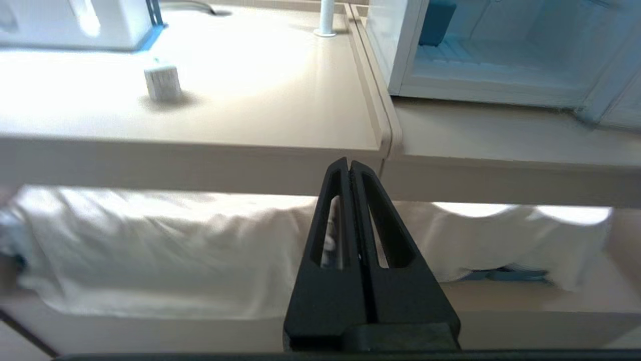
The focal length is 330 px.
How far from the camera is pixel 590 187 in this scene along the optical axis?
515 mm

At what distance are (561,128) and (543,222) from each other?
0.968 ft

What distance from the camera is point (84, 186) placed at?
493 mm

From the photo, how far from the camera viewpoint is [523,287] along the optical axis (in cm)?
89.6

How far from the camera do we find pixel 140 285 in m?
0.793

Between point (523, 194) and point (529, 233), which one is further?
point (529, 233)

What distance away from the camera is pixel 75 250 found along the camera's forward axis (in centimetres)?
76.0

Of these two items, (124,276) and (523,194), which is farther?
(124,276)

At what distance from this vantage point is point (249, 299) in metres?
0.790

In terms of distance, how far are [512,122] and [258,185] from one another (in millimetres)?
435

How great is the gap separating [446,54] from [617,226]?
2.697 feet

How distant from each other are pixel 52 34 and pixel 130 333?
704mm

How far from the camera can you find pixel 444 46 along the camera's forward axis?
25.32 inches

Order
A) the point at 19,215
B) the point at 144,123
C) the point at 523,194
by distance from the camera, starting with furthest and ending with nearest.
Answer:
1. the point at 19,215
2. the point at 523,194
3. the point at 144,123

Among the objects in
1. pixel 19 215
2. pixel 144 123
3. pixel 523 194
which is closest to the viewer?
pixel 144 123

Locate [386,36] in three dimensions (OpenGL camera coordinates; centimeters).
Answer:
(11.5, 26.1, -57.4)

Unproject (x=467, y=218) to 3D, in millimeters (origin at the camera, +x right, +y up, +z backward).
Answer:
(335, -75, -746)

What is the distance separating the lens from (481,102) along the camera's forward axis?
1.922 ft

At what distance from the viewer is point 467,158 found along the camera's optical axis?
0.471m

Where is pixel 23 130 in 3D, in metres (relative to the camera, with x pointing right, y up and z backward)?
(-0.399, 0.074, -0.436)

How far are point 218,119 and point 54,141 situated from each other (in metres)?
0.215

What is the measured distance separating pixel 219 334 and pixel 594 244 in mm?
965
